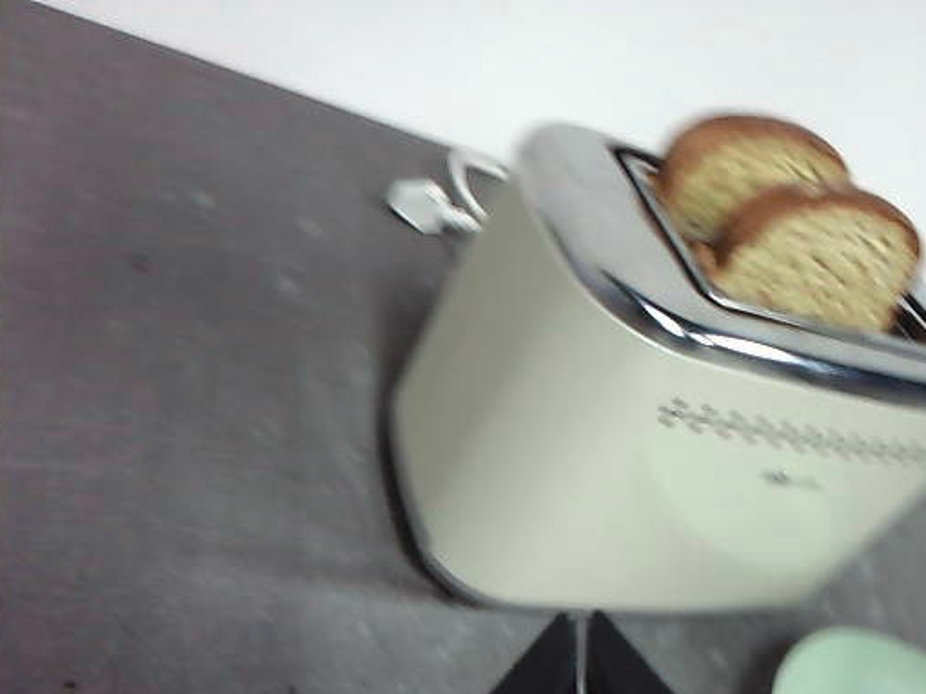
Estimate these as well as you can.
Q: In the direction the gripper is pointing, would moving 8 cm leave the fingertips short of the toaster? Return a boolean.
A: True
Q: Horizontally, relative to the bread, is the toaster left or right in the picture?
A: left
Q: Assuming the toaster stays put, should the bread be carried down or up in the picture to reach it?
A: down
